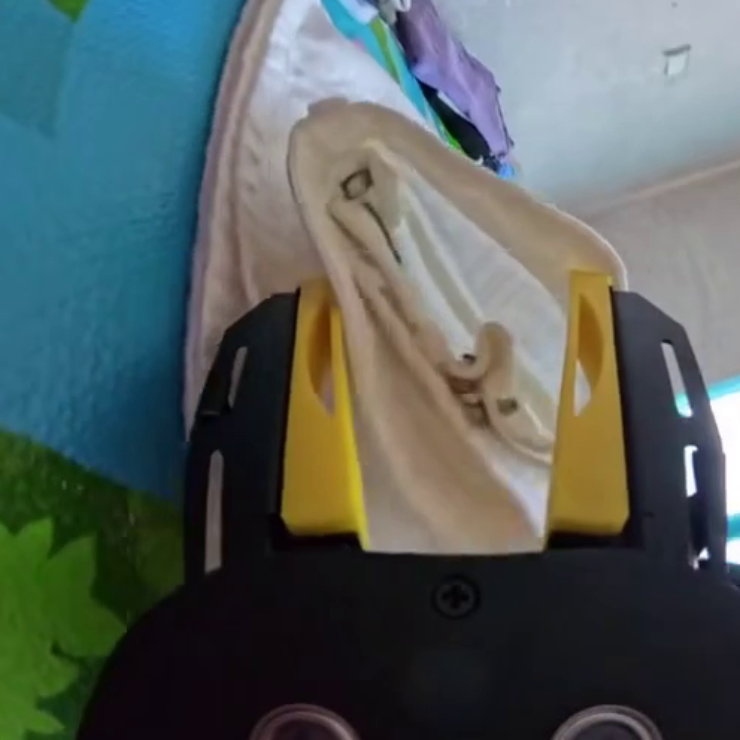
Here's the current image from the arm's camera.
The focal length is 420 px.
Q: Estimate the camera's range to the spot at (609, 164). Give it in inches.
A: Around 69 in.
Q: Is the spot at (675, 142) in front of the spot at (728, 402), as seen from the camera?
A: Yep.
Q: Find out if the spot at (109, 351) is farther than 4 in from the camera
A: Yep.
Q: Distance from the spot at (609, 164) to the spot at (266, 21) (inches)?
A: Around 85 in.
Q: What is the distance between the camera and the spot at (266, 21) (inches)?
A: Around 10 in.
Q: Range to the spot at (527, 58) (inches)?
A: Around 42 in.
